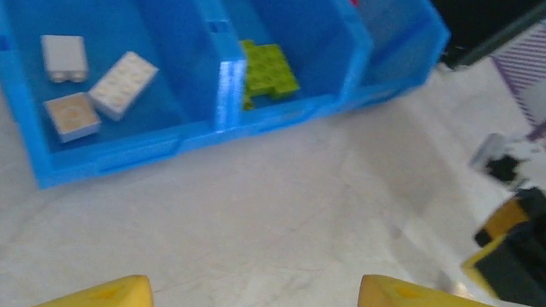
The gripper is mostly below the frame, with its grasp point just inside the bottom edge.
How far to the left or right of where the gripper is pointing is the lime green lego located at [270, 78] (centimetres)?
2.1 centimetres to the right.
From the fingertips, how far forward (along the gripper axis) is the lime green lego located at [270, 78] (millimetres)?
333 millimetres.
